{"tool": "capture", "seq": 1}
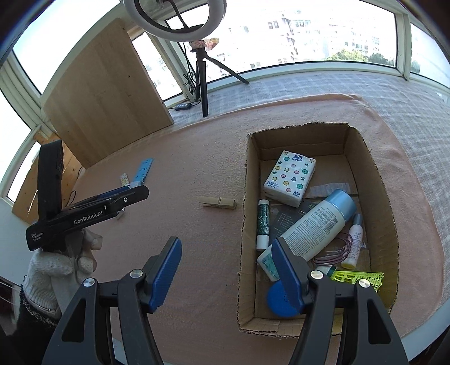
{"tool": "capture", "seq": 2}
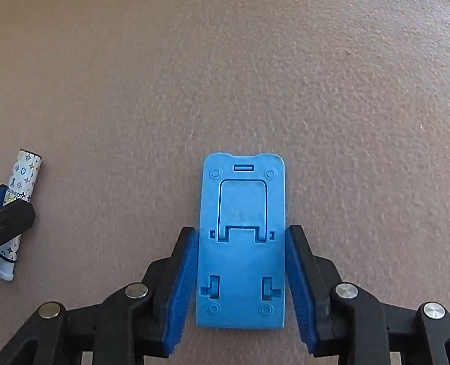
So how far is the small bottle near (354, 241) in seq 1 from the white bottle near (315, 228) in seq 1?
About 5.5 centimeters, straight-line.

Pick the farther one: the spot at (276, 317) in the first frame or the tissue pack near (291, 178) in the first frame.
The tissue pack near (291, 178) in the first frame is further away.

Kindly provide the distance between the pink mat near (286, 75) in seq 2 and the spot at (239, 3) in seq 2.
Best guess: 6.8 centimeters.

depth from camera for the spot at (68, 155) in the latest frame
Approximately 16.2 centimeters.

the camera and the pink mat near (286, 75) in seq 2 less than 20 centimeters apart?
Yes

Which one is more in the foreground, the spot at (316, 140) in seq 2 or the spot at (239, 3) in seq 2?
The spot at (316, 140) in seq 2 is closest.

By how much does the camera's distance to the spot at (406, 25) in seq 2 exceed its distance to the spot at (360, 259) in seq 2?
That's about 2.4 centimeters.

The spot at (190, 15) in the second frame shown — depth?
About 17.3 centimeters from the camera.

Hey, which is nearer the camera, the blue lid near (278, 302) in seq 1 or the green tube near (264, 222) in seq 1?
The blue lid is closer.

